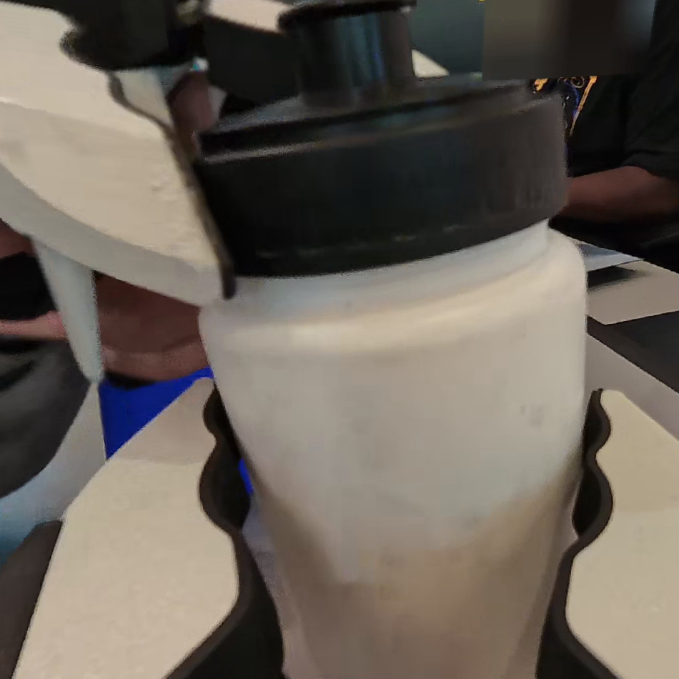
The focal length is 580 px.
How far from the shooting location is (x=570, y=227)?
1258 millimetres

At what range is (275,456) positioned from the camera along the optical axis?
98 mm

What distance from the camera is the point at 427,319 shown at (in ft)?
0.266

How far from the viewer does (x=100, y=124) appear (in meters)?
0.089

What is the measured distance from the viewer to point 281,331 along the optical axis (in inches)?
3.40

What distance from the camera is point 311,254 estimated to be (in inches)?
3.20

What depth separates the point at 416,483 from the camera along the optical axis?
3.52 inches

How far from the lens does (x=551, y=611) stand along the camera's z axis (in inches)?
2.60

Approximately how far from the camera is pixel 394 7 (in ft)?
0.297
